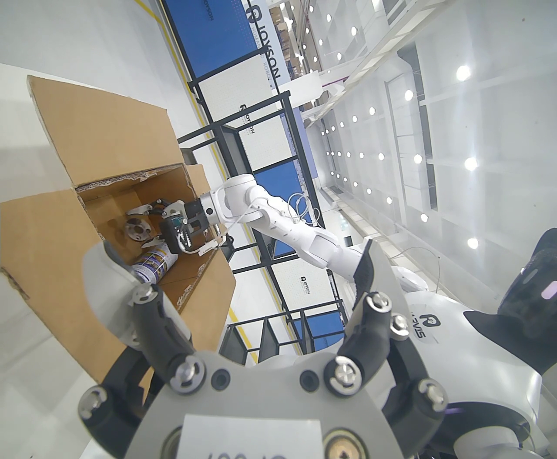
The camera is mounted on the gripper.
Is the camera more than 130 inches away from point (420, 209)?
Yes
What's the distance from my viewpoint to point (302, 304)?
365.2 centimeters
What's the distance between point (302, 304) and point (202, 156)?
286.7 centimeters
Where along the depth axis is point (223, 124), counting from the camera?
93.8 centimeters
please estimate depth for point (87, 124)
25.1 centimeters
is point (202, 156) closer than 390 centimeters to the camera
Yes
